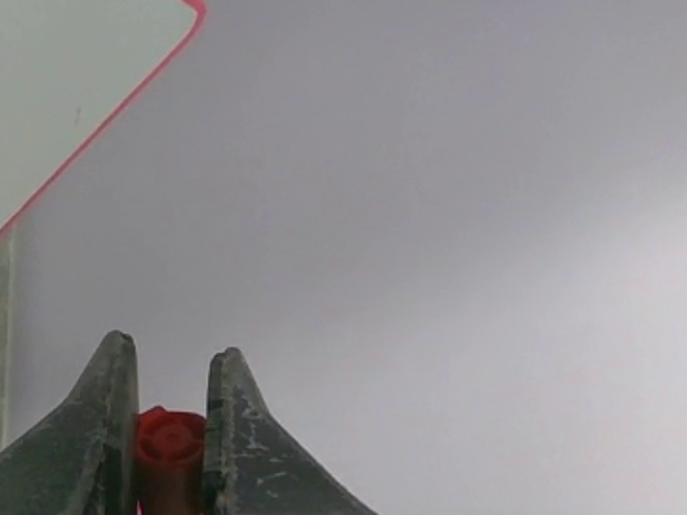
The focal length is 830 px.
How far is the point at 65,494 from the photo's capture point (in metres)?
0.078

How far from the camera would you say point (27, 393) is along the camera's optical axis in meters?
0.743

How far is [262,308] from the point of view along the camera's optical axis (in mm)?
742

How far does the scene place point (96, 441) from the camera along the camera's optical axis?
0.094m

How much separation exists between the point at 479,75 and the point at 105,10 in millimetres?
491

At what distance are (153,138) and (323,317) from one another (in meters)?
0.247

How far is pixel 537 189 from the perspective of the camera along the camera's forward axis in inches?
29.25

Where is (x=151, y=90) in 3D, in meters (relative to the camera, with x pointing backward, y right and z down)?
(-0.809, -0.193, -0.167)

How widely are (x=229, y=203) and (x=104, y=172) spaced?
0.444ft

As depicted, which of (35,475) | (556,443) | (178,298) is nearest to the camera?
(35,475)

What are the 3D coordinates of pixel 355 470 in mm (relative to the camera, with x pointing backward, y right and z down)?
(-699, 8, 179)

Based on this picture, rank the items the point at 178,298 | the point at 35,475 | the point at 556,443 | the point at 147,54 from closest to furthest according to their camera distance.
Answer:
the point at 35,475, the point at 147,54, the point at 556,443, the point at 178,298

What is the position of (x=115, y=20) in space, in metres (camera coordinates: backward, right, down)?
(-0.357, -0.102, -0.106)

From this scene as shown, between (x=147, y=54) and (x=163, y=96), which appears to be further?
(x=163, y=96)

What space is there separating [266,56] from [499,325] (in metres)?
0.337

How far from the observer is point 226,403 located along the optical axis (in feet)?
0.359

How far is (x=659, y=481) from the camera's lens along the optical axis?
675mm

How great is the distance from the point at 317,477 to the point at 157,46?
368 mm

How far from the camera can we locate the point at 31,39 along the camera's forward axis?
312 mm

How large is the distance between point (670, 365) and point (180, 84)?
0.504 meters

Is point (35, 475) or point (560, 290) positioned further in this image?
point (560, 290)

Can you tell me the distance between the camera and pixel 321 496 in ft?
0.274

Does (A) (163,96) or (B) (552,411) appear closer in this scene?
(B) (552,411)
